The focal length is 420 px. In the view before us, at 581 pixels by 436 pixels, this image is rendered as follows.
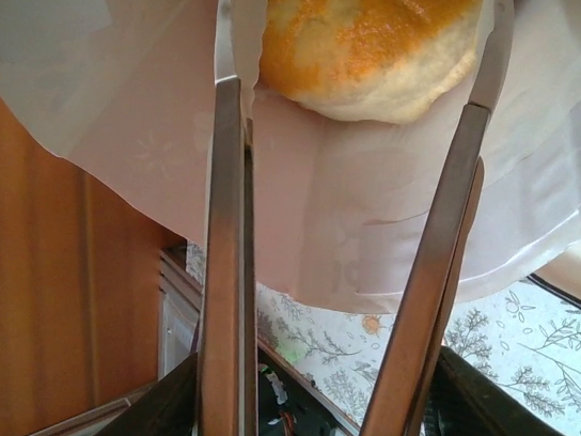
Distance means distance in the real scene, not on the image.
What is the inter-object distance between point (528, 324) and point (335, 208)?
0.161m

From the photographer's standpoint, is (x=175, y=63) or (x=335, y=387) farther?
(x=335, y=387)

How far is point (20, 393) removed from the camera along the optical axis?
0.631 metres

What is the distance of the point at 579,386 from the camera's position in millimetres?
244

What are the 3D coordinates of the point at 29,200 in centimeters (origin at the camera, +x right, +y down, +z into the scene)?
(-33.4, -2.2, 54.7)

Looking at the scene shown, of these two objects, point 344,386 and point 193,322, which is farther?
point 193,322

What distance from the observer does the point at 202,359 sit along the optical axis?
7.6 centimetres

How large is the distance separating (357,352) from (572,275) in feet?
0.684

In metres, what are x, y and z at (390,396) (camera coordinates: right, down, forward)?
(0.018, 0.032, 0.072)

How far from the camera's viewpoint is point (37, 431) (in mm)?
672

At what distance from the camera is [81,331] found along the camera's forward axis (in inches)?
26.15

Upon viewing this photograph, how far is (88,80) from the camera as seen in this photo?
0.160m

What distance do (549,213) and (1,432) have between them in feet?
2.599

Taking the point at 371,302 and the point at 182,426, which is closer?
the point at 182,426

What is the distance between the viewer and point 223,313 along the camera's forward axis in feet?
0.257

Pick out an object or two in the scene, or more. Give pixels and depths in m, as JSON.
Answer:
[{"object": "golden roll", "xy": [368, 55], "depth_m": 0.177}]

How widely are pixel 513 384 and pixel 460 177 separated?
255 millimetres

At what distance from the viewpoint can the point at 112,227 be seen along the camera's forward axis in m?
0.636
